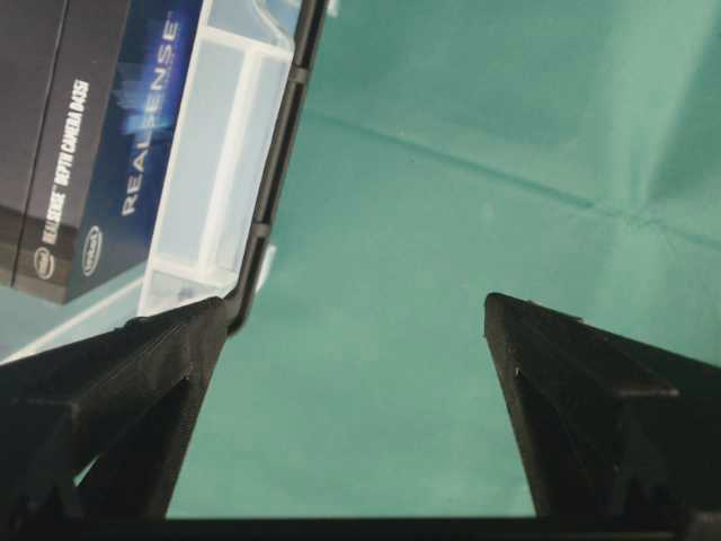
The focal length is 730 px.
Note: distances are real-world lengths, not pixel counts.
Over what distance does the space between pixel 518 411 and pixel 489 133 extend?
0.25 metres

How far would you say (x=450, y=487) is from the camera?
0.41 meters

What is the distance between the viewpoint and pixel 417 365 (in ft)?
1.31

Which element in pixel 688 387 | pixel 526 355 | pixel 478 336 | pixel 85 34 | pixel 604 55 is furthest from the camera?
pixel 478 336

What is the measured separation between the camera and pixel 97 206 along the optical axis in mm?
280

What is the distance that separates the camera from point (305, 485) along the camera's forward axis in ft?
1.38

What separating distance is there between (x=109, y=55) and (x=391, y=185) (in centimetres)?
16.3

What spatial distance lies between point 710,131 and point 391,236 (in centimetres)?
16.3

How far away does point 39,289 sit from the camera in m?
0.28

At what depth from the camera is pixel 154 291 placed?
8.97 inches

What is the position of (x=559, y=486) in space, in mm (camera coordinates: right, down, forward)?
(33, 34, 120)

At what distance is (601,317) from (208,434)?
226 millimetres

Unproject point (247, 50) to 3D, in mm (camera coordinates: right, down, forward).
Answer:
(-31, -66, 209)

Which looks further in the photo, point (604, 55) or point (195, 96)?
point (604, 55)

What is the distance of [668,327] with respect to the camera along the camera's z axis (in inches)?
14.84

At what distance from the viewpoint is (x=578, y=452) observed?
121 mm

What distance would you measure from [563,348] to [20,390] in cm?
7.9

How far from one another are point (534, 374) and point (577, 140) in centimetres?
25.9

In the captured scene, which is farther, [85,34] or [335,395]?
[335,395]

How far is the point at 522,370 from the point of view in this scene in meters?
0.14

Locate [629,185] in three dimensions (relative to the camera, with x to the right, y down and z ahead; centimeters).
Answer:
(13.5, -4.7, 36.3)

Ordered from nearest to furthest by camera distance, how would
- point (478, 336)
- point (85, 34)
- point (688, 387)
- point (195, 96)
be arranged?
1. point (688, 387)
2. point (195, 96)
3. point (85, 34)
4. point (478, 336)

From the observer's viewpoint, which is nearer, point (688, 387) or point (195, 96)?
point (688, 387)
